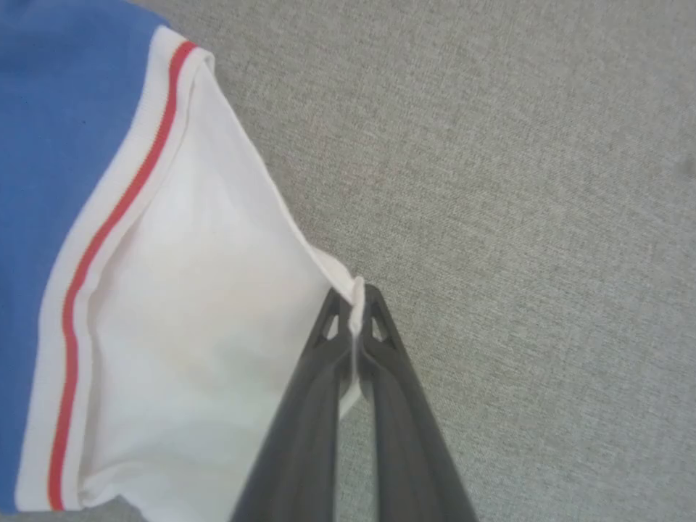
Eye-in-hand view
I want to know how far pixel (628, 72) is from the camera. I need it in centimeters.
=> The depth is 14.8 centimeters.
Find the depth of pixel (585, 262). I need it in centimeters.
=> That's 14.0 centimeters.
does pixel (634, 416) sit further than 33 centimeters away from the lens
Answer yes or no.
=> No
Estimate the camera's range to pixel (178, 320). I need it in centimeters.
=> The depth is 11.8 centimeters.
